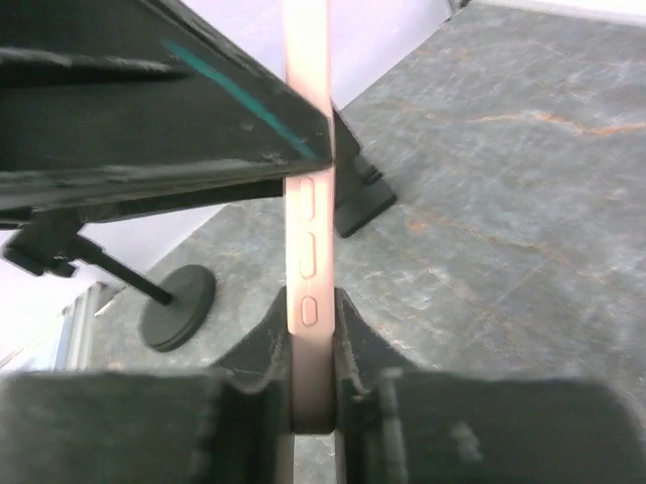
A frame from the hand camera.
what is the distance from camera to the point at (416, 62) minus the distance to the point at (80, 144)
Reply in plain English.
It's 0.434m deeper.

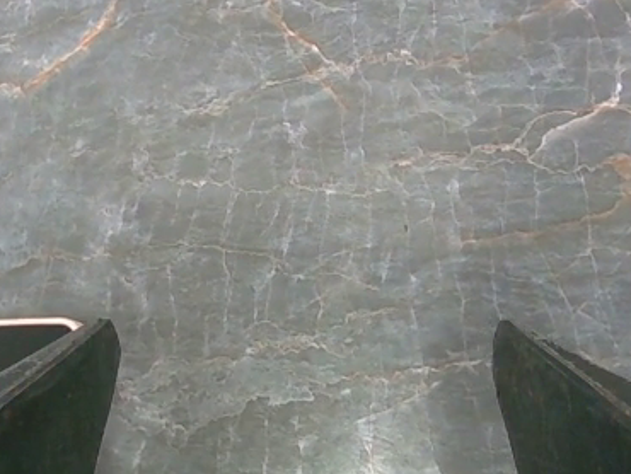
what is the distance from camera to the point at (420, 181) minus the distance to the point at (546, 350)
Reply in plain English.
It's 0.160m deeper.

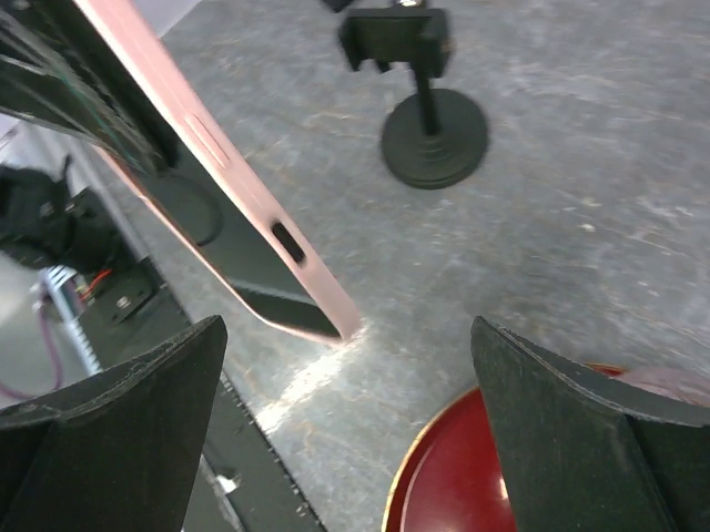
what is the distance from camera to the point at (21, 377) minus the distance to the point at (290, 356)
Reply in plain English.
It's 0.086m deeper.

